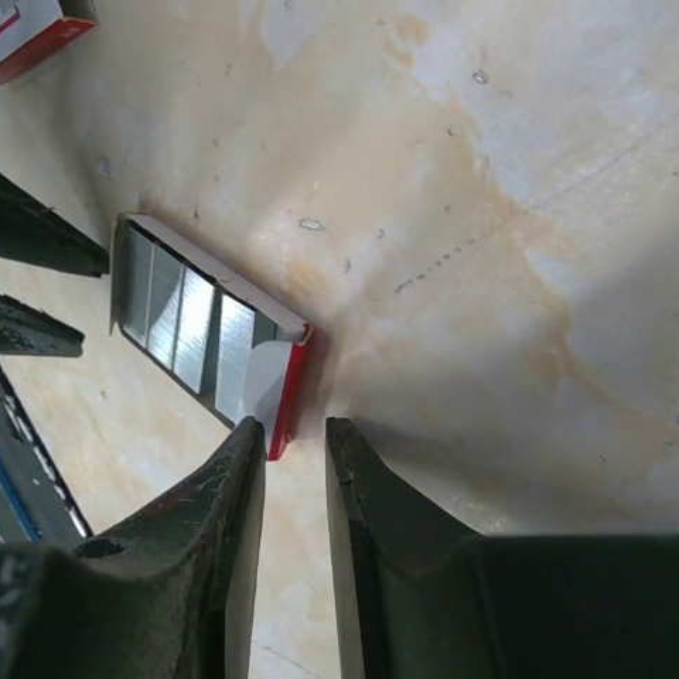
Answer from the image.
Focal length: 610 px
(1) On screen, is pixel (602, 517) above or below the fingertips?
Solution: below
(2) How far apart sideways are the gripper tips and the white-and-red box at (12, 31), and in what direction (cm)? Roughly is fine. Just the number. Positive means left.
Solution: +8
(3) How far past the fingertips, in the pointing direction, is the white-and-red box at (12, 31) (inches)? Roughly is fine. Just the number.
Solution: 4
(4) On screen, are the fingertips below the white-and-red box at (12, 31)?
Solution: yes
